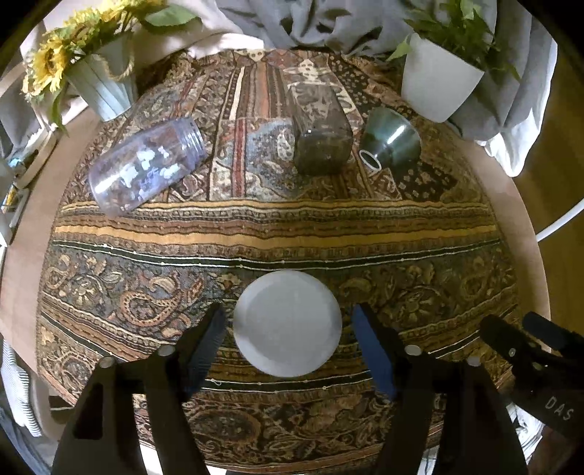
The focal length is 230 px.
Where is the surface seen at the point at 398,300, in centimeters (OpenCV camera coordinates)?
(9.8, 4.8, 18.0)

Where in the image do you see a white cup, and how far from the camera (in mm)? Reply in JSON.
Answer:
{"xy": [287, 323], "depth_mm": 112}

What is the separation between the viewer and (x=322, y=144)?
0.18m

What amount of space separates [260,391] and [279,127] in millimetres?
289

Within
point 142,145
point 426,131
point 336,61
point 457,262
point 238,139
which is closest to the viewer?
point 142,145

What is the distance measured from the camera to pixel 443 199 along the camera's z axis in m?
0.23

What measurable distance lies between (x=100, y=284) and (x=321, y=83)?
446mm

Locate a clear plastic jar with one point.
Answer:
[146, 164]

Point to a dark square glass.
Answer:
[321, 128]

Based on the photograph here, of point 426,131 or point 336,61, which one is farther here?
point 336,61

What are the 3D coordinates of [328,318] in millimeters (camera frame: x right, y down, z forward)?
(21, 38, 114)

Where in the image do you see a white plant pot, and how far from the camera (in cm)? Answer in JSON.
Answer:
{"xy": [438, 84], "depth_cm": 23.3}

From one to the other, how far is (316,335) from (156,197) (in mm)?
214

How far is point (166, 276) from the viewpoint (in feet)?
0.58

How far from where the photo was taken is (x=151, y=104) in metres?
0.29

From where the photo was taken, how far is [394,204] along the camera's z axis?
0.22m

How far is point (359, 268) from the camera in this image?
0.627ft

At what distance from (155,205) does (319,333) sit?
20.7cm

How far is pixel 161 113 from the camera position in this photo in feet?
0.91

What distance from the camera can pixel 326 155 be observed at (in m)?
0.20

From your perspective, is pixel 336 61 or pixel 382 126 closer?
pixel 382 126

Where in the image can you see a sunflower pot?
[99,80]

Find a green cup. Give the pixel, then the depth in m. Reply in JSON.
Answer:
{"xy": [392, 141], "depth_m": 0.200}
